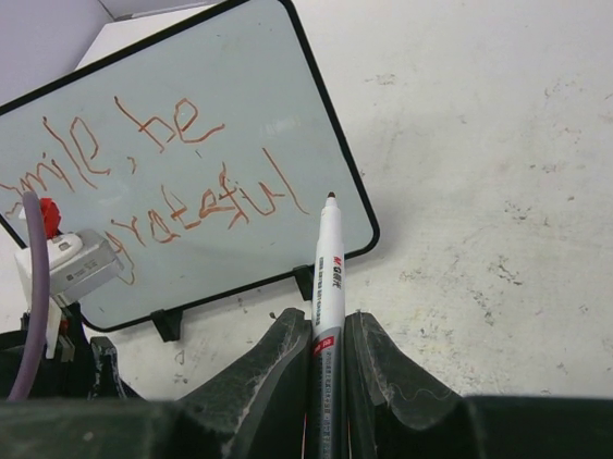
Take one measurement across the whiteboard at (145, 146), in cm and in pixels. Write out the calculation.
Actual size: about 21.2 cm
Endpoints: (109, 55), (206, 301)
Size in the image = sqrt((206 - 109)^2 + (301 - 55)^2) = 264 px
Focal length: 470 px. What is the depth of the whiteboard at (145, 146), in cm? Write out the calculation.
Depth = focal length * actual size / size in the image = 470 * 21.2 / 264 = 37.7 cm
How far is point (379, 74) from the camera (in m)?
0.54
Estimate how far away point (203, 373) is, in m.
0.42
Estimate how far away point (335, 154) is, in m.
0.36
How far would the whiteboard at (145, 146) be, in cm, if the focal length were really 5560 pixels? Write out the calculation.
Depth = focal length * actual size / size in the image = 5560 * 21.2 / 264 = 446.5 cm
